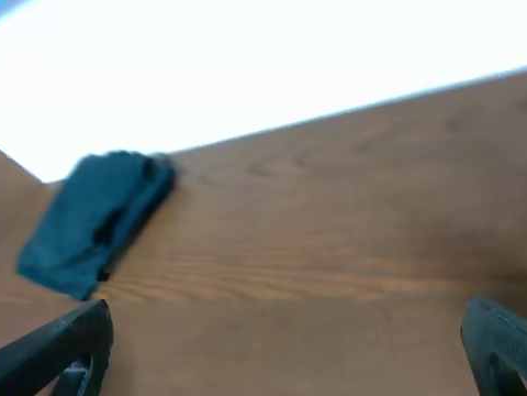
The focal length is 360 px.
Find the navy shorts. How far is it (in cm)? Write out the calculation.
Pixel: (96, 224)
Edge pixels: (43, 285), (140, 154)
Apparent size = √((140 − 43)² + (285 − 154)²) = 163 px
Actual size ≈ 30.5 cm
Distance from the camera = focal length × actual size ÷ apparent size = 360 × 30.5 ÷ 163 = 67.4 cm
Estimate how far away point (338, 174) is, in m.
0.539
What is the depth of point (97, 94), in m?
0.697
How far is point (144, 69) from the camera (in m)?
0.631
